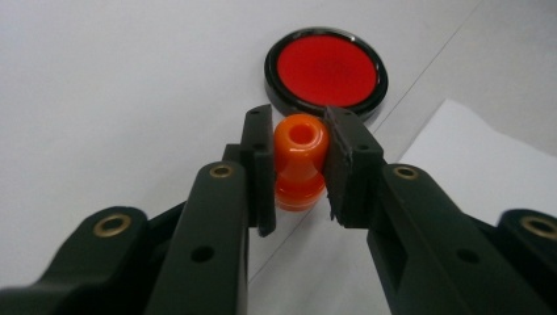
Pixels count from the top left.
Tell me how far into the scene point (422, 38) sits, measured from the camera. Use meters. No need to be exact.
Point (422, 38) sits about 0.20 meters away.
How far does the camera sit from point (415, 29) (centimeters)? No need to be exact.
Looks like 20 centimeters.
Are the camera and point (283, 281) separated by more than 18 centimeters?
no
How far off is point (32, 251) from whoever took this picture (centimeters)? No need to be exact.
Maybe 11 centimeters.
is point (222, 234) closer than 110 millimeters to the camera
yes
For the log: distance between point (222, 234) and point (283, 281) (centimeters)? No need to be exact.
I get 7 centimeters.
